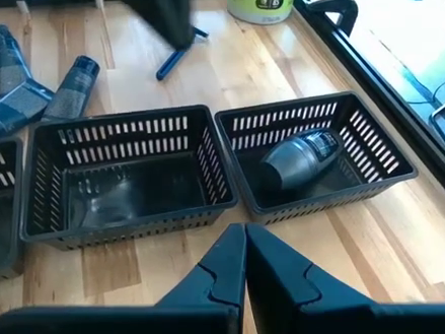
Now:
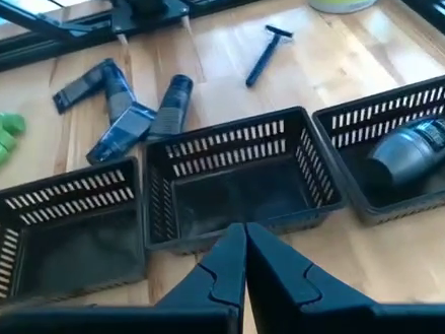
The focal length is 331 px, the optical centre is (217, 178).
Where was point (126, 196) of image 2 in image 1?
[6, 181]
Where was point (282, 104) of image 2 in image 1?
[188, 101]
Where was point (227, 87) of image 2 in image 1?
[136, 77]
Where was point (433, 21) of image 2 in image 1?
[330, 46]
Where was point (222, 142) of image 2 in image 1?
[122, 133]
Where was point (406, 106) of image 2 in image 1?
[300, 117]
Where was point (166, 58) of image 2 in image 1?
[73, 36]
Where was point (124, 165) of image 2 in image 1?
[5, 147]
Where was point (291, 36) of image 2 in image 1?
[206, 36]
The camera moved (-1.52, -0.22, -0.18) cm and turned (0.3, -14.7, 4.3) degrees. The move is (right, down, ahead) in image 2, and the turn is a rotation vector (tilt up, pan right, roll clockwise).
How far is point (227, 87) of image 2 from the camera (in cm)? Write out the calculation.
Same point in image 1: (136, 77)
Lens distortion: small
Without the rotation = (136, 77) rotated by (-0.3, 14.7, -4.3) degrees = (215, 85)
Parallax in x = 215 - 227 = -12 px
Pixels from centre = 215 - 217 = -2 px
Depth = (focal length * move right - pixels from centre * move ahead) / parallax = (331 * (-1.52) - (-2) * (-0.18)) / (-12) = (-503.12 - 0.36) / (-12) = -503.48 / (-12) = 42.0 cm
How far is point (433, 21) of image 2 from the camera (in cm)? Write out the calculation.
Same point in image 1: (330, 46)
Lens distortion: small
Without the rotation = (330, 46) rotated by (-0.3, 14.7, -4.3) degrees = (424, 18)
Parallax in x = 424 - 433 = -9 px, too small to triangulate
Depth by eye: about 42.2 cm
